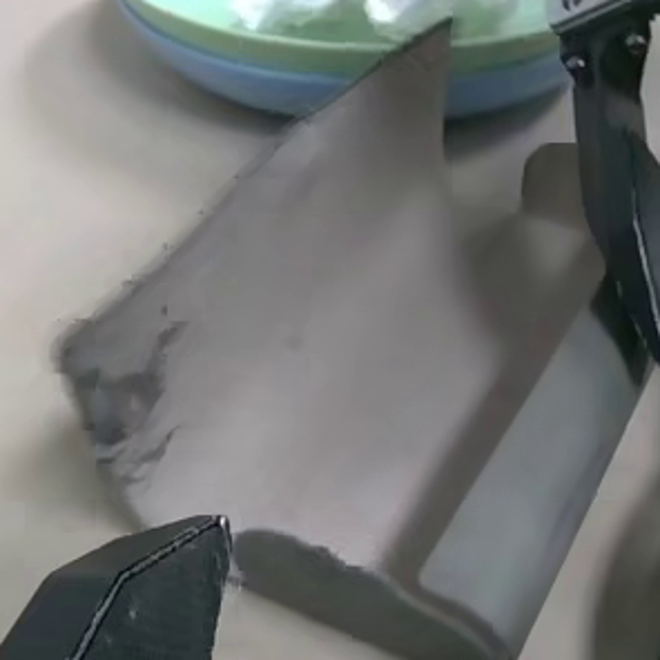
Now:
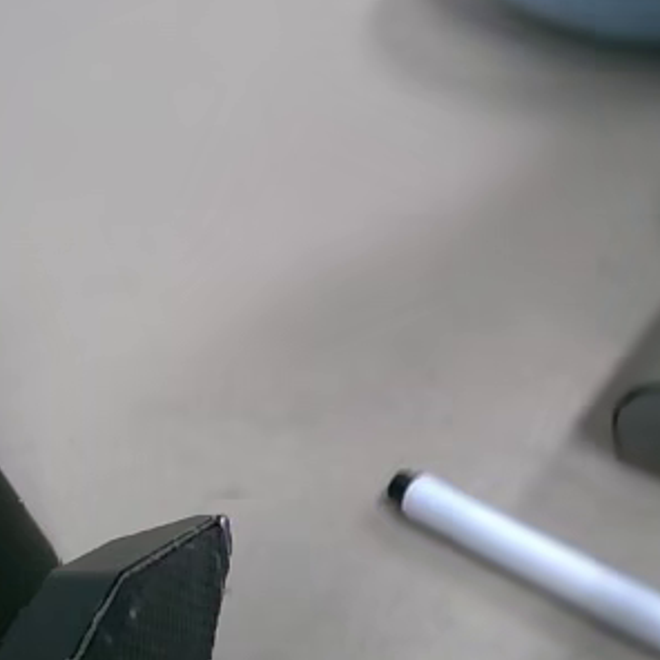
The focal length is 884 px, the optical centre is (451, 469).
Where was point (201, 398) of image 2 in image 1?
out of view
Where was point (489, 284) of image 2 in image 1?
hidden
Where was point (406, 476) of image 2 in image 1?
out of view
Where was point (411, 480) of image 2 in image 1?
out of view
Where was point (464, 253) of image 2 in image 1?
hidden
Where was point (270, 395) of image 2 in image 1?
out of view
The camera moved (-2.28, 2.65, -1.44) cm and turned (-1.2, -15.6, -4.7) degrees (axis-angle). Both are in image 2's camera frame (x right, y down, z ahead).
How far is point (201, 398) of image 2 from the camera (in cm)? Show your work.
In image 1: out of view, so can't triangulate
Depth by eye ≈ 22.4 cm
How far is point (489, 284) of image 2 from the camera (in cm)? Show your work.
In image 1: hidden, so can't triangulate
Depth by eye ≈ 23.6 cm
